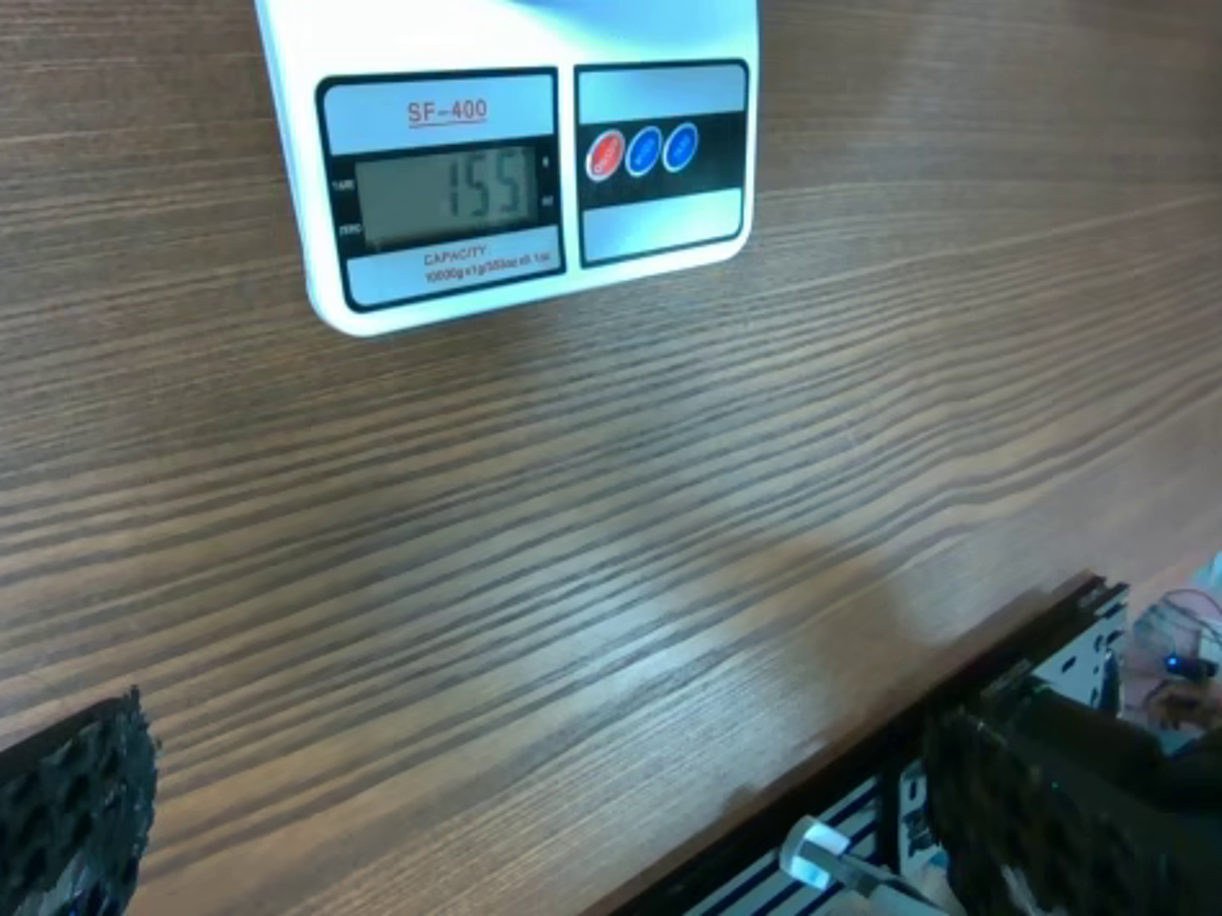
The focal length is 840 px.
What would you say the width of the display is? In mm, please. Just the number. 20
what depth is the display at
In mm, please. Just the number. 212
